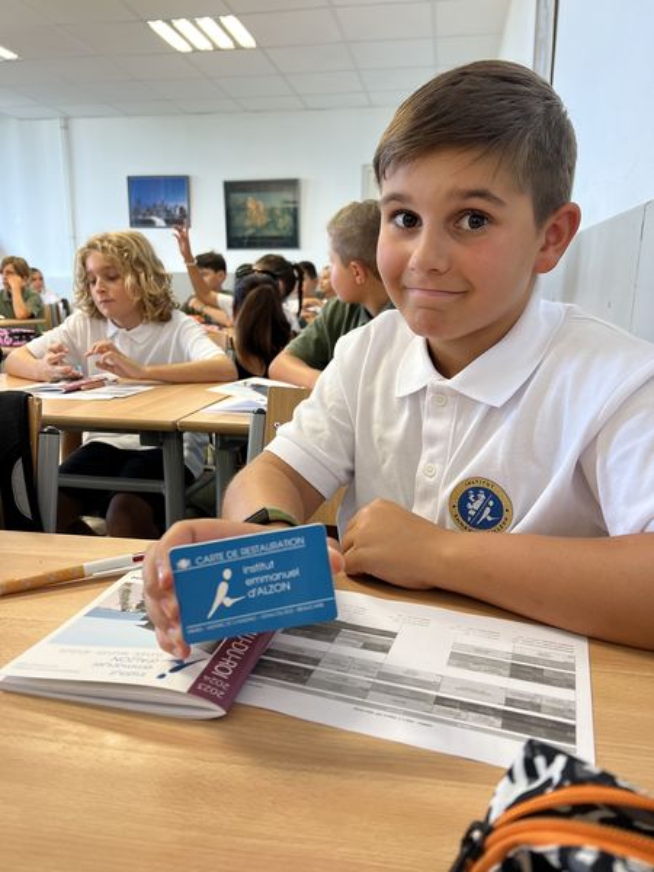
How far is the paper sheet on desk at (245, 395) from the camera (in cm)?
212.1
